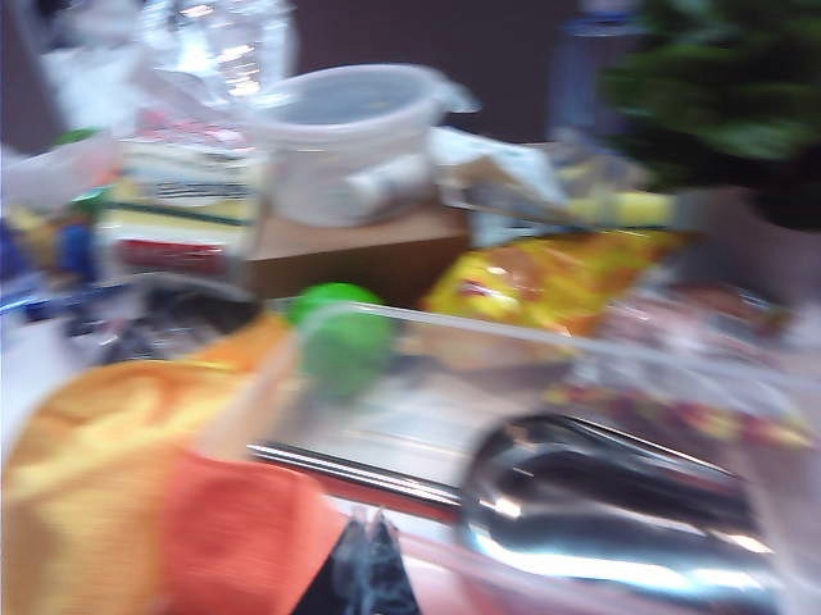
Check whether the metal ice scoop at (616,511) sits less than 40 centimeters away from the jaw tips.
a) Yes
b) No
a)
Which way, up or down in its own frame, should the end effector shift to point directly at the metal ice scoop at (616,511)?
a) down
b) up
a)
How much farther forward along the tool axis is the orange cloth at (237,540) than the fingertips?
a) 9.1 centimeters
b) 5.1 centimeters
a)
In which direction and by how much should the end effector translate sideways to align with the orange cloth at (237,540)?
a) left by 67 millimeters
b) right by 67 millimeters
a)
